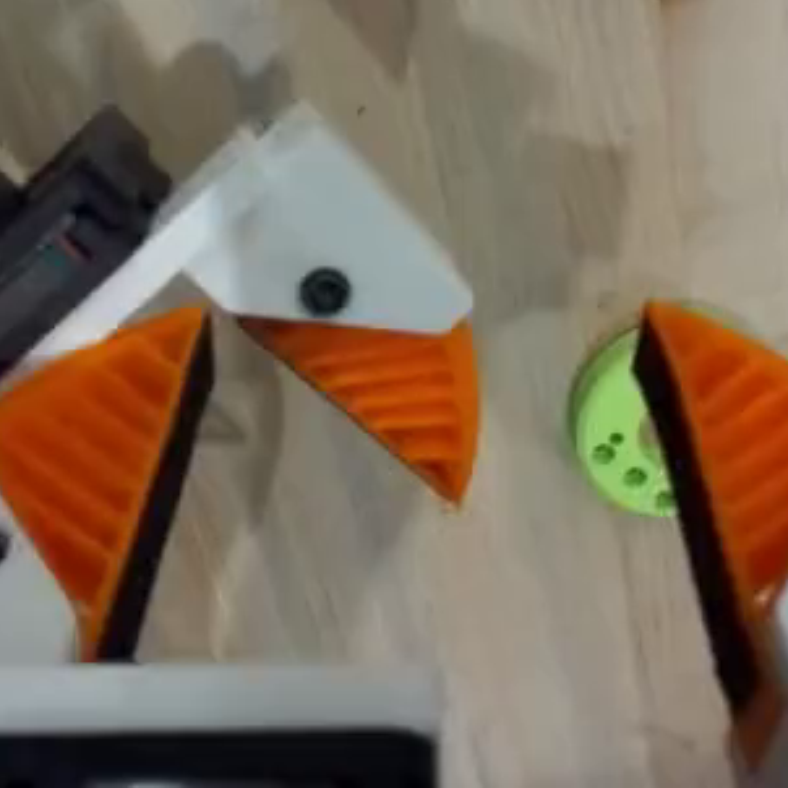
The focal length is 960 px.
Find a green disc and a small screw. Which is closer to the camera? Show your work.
Green disc: pixel (617, 450), depth ~ 40.3 cm
Small screw: pixel (322, 290), depth ~ 19.9 cm
Comparison: 19.9 < 40.3
Closer to the camera: small screw
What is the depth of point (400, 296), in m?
0.203
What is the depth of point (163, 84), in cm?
35.1
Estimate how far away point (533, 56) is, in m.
0.358
